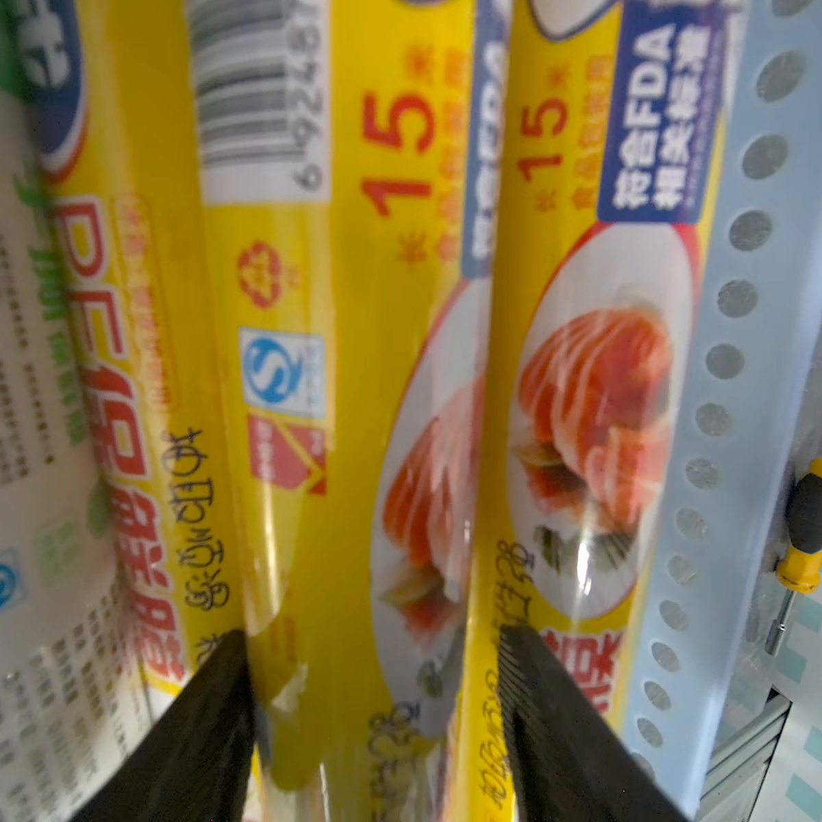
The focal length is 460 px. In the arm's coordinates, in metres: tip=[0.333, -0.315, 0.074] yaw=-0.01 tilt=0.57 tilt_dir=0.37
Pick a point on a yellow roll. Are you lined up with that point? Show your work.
Yellow roll: at (351, 426)
Spot straight below the gripper: (372, 659)
Error right in the image ≈ -0.015 m
Error up in the image ≈ 0.056 m
Image right, in the arm's axes = (cos(yaw), sin(yaw)) = (cos(-0.01), sin(-0.01)) = (1.000, -0.010)
Image up, in the arm's axes = (-sin(yaw), cos(yaw)) = (0.010, 1.000)
Move = error right × image right + error up × image up = -0.015 × (1.000, -0.010) + 0.056 × (0.010, 1.000) = (-0.014, 0.056) m
Target = tip + move = (0.333, -0.315) + (-0.014, 0.056) = (0.319, -0.259) m
Length of the move = √((-0.014)² + 0.056²) = 0.058 m
Lined up (within 0.02 m)? 0.058 ≥ 0.02, so no
